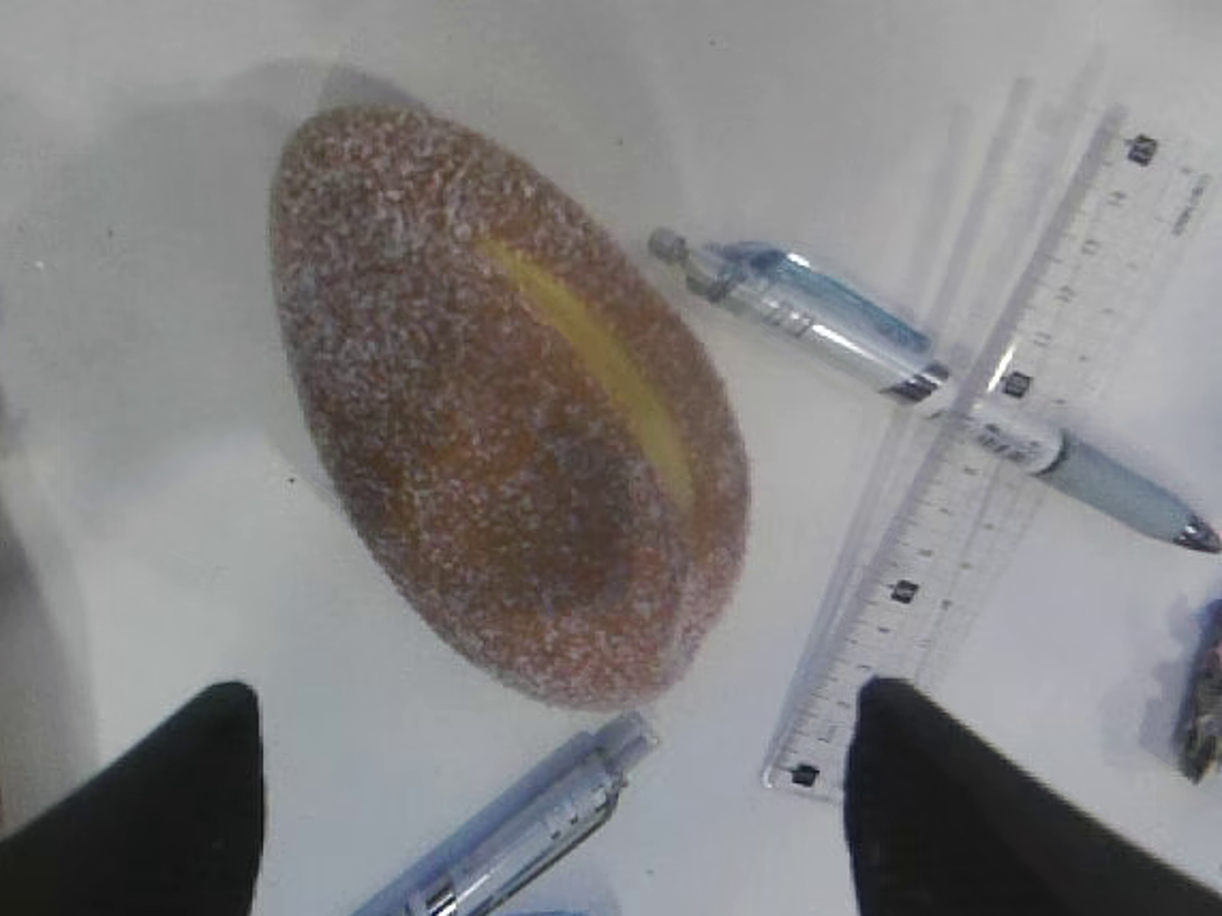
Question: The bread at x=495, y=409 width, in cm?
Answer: Best guess: 5.5 cm.

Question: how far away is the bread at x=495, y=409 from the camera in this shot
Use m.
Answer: That's 0.144 m.

